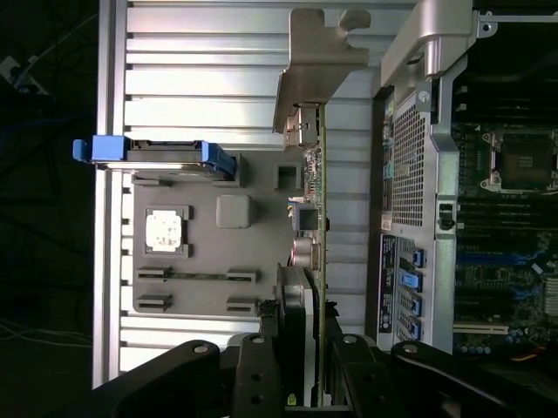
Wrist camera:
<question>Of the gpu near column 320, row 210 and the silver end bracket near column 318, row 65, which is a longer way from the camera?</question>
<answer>The gpu</answer>
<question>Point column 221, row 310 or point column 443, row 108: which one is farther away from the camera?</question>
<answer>Point column 221, row 310</answer>
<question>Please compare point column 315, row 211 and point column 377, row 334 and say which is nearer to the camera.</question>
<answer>Point column 315, row 211</answer>
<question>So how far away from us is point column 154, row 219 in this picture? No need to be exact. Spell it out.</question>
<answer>Forty-two centimetres</answer>
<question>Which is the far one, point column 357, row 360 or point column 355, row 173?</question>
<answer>Point column 355, row 173</answer>
